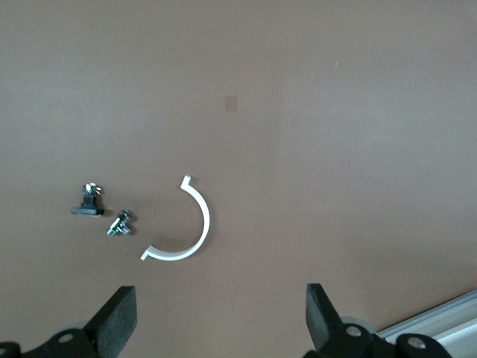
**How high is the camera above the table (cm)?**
57.6 cm.

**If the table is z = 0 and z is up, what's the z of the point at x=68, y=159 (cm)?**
0.0 cm.

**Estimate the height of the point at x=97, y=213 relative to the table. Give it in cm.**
2.0 cm.

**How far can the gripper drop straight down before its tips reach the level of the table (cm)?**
42.0 cm.

